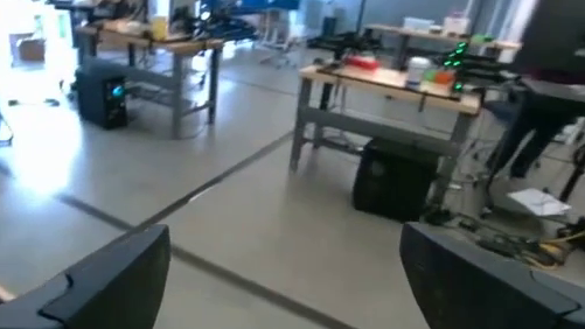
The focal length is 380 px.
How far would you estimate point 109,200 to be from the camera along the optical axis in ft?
8.122

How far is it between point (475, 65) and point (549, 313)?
125.57 inches

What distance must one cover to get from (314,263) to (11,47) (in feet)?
16.993

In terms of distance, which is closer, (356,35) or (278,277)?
(278,277)

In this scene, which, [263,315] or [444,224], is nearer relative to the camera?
[263,315]

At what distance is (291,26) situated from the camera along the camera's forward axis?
618.8 centimetres

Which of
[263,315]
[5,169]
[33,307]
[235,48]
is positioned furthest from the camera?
[235,48]

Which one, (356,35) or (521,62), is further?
(356,35)

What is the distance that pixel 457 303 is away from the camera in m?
0.085

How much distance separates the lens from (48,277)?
5.849 ft

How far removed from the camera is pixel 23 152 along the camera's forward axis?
9.399 feet

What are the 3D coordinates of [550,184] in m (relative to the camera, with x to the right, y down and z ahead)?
(2.296, 0.188, 3.587)

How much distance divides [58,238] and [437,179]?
2496 millimetres

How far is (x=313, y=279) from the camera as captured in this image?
82.85 inches

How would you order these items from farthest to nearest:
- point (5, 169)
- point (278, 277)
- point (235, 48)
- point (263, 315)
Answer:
point (235, 48)
point (5, 169)
point (278, 277)
point (263, 315)

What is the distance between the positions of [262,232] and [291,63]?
14.713ft

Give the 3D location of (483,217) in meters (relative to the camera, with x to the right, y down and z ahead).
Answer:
(1.464, 0.412, 3.038)

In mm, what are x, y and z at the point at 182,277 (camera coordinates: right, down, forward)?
(-587, 600, 1956)

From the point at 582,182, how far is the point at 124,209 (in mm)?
3947

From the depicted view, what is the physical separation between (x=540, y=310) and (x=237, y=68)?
20.096ft

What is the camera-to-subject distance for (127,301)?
7.5 cm

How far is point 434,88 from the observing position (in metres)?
2.800

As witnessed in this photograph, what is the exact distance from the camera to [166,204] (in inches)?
99.49
